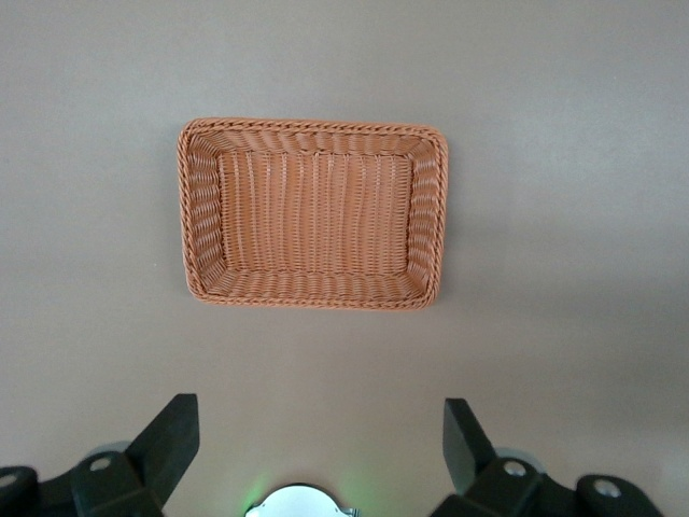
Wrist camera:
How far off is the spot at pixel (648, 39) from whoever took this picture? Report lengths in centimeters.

56.0 centimeters.

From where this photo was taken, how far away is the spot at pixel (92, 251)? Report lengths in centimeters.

61.7 centimeters.

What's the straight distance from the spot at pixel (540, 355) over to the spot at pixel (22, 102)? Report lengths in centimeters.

84.6 centimeters.

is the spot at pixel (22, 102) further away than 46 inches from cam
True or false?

False.

